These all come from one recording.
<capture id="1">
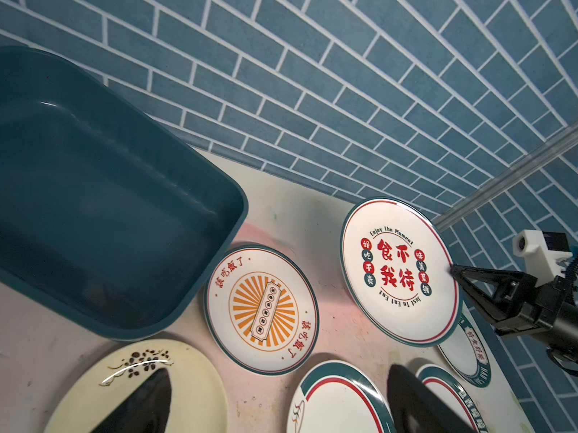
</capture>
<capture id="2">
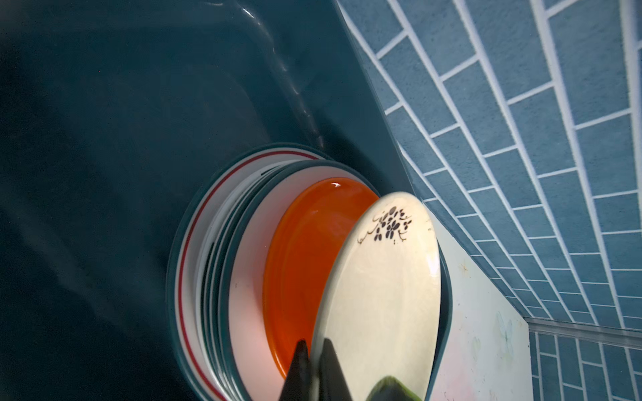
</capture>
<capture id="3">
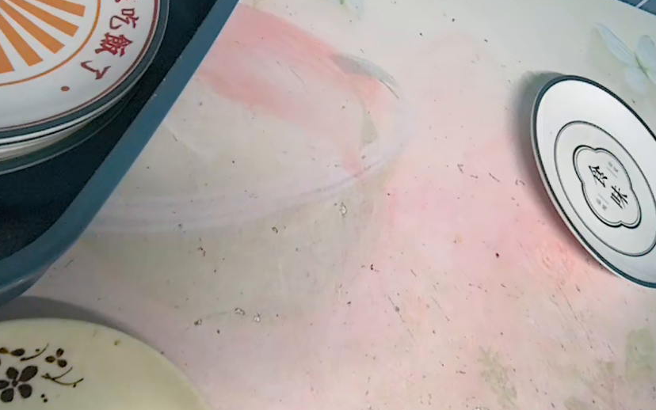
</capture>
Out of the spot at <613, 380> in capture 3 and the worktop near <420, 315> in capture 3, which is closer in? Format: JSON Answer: {"result": "worktop near <420, 315> in capture 3"}
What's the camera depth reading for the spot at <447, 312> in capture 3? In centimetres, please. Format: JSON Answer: {"result_cm": 32.1}
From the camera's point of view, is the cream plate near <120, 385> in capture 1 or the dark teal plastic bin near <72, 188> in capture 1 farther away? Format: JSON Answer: {"result": "dark teal plastic bin"}
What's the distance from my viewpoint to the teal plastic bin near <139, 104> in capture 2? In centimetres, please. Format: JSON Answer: {"result_cm": 14.9}
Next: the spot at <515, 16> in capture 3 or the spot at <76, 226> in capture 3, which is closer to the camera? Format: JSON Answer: {"result": "spot at <76, 226> in capture 3"}
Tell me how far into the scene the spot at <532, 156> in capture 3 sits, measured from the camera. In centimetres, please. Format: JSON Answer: {"result_cm": 42.2}
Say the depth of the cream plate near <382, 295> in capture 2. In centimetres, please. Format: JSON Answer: {"result_cm": 15.0}
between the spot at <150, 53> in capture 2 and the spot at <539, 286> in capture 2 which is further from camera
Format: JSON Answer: {"result": "spot at <539, 286> in capture 2"}
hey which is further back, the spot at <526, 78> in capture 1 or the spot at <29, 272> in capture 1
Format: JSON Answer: {"result": "spot at <526, 78> in capture 1"}
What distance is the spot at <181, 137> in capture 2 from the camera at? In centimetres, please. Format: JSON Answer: {"result_cm": 16.1}
